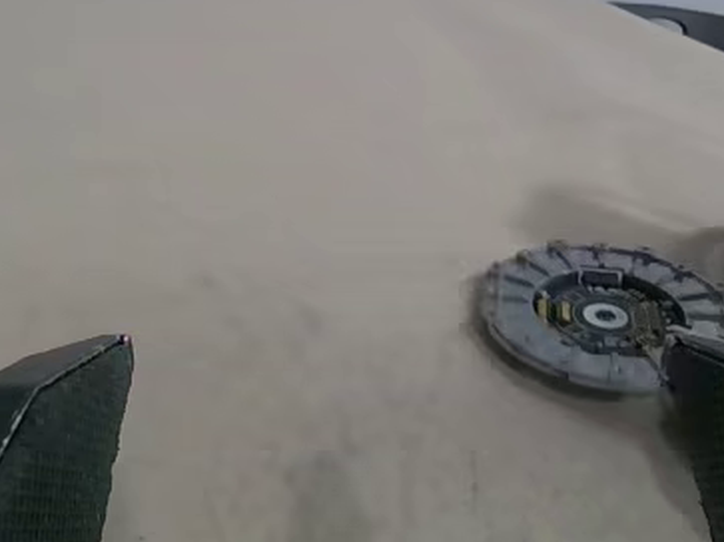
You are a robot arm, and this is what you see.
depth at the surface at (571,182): 40 centimeters
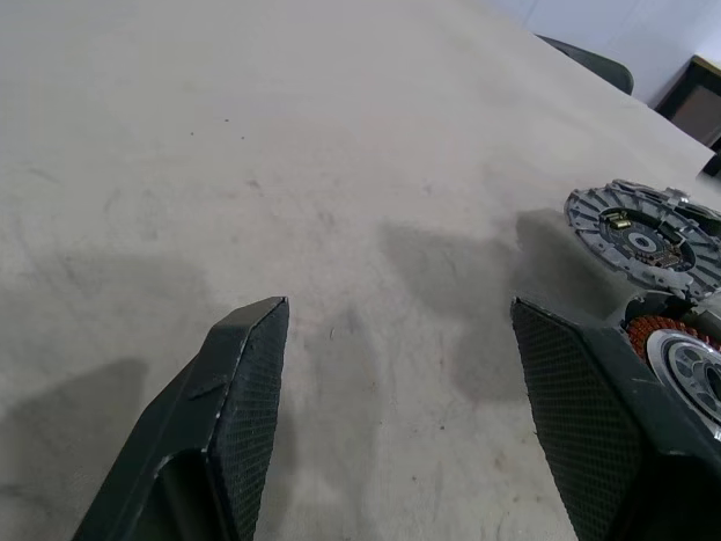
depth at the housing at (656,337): 17 centimeters
